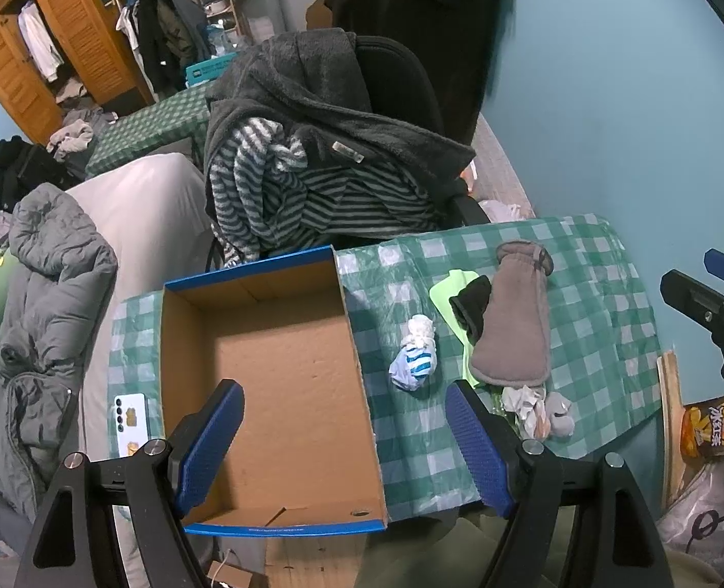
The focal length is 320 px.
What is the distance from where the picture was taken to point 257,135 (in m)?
0.44

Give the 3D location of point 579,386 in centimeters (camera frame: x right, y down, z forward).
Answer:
(33.1, 13.7, 37.7)

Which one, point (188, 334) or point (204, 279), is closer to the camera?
point (204, 279)

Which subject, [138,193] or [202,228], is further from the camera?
[202,228]

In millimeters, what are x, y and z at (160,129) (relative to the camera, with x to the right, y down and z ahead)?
(-1007, -848, 1186)

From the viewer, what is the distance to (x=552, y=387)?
38.1cm

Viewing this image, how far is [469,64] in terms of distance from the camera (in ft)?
2.69

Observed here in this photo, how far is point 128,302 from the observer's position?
0.46m

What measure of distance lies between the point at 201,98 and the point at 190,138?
0.26 metres

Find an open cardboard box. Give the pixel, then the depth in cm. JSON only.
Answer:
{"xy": [274, 363], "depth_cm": 41.0}

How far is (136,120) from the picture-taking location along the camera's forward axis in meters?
1.28

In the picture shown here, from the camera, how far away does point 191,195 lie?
105.4cm

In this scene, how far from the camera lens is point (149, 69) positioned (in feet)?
4.17

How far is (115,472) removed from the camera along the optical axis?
56 mm

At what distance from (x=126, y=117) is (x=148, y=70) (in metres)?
0.36

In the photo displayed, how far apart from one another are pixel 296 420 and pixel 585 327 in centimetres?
46.0

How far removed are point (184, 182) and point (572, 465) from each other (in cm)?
130.2

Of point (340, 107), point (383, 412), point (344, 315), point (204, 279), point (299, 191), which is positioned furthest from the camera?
point (299, 191)
